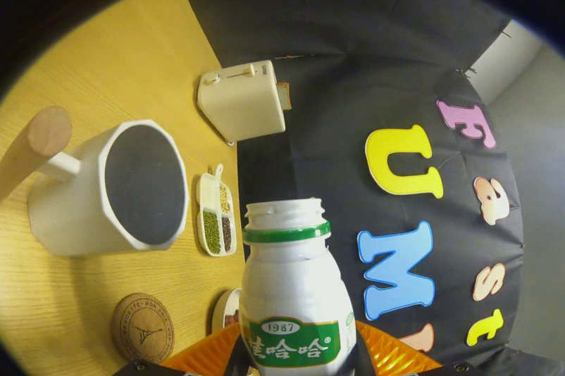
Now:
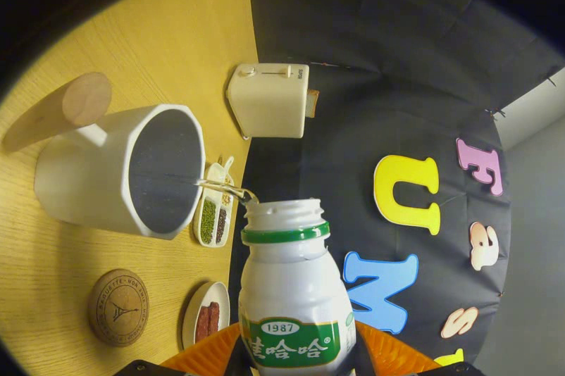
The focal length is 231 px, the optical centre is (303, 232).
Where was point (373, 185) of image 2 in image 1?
[366, 162]
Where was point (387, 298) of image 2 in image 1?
[410, 271]
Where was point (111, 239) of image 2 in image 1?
[119, 265]
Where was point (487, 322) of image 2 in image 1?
[516, 276]
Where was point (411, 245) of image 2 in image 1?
[419, 212]
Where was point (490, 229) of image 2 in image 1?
[494, 182]
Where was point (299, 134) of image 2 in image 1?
[281, 128]
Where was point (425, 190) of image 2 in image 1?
[419, 156]
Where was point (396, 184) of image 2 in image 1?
[389, 157]
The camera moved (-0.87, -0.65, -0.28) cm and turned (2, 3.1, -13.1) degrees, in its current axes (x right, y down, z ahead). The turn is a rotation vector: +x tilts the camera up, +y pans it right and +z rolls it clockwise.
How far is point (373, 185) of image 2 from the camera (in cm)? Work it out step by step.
In image 1: (366, 162)
Lens distortion: too large to triangulate
Estimated depth: about 71.2 cm
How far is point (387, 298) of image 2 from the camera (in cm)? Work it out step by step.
In image 1: (410, 271)
Lens distortion: too large to triangulate
Estimated depth: about 69.8 cm
